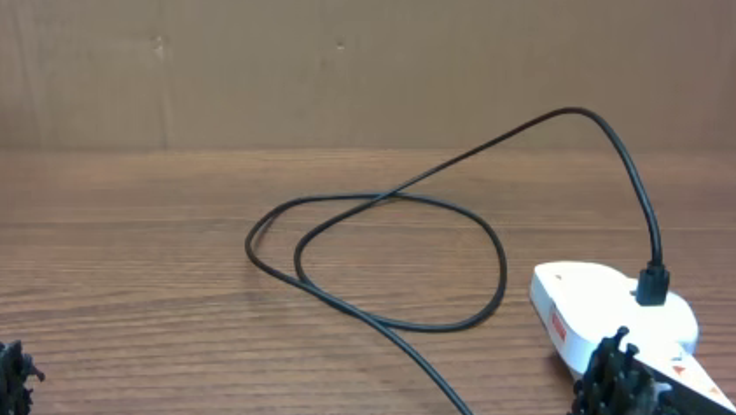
[request] Which is further off, the spot at (x=98, y=104) or the spot at (x=467, y=373)?
[reply] spot at (x=98, y=104)
[request] How much distance separates the camera from the spot at (x=479, y=270)? I need it in metres. A rough figure will do. Leave out the unit.
[reply] 0.45
[request] how about the spot at (x=138, y=174), is it farther than 0.3 m from the camera
[reply] yep
[request] How far would I have to move to get from the spot at (x=479, y=270) to the spot at (x=98, y=104) in a straight line? I need it in metres. A rough figure will do. Leave out the unit.
[reply] 0.44
[request] Of the spot at (x=112, y=400) and the spot at (x=397, y=189), is the latter farther from the camera?
[reply] yep
